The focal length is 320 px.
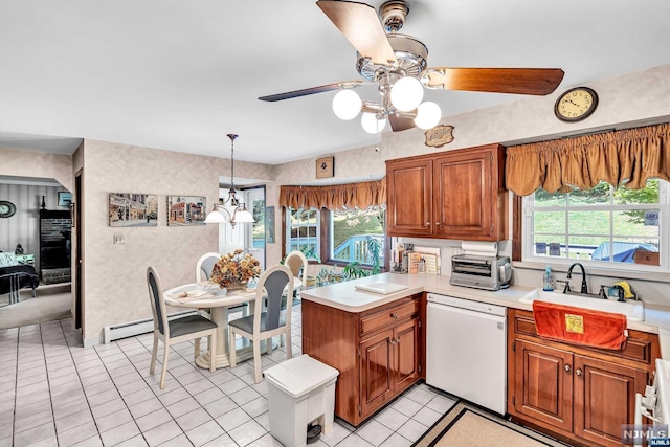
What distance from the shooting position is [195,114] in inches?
112

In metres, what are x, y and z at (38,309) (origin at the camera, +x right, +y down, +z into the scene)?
(-5.01, 1.45, 5.39)

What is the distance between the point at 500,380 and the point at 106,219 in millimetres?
4396

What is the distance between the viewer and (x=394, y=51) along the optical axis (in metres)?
1.33

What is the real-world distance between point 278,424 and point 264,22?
235cm

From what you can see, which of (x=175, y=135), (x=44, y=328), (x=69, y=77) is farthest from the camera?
(x=44, y=328)

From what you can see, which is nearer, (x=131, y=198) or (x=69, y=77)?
(x=69, y=77)

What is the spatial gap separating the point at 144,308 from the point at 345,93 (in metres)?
4.08

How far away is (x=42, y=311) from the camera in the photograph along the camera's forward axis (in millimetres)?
5262

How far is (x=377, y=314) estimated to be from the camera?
234cm

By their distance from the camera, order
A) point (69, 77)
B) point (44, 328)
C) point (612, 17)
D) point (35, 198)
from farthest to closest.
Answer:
point (35, 198) > point (44, 328) > point (69, 77) > point (612, 17)

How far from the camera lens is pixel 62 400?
263 centimetres

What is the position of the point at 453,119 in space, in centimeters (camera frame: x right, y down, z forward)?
(109, -95, 293)

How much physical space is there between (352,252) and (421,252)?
7.05ft

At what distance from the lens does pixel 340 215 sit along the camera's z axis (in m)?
5.56

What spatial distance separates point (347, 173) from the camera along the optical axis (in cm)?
440

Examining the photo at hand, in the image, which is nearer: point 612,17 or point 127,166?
point 612,17

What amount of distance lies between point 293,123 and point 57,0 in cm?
194

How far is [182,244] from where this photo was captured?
446 cm

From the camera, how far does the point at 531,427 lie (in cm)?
225

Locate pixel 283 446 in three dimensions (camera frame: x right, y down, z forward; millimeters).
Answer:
(-339, 1460, 2090)

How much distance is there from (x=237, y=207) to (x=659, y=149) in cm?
364

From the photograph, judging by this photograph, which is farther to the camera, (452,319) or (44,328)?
(44,328)
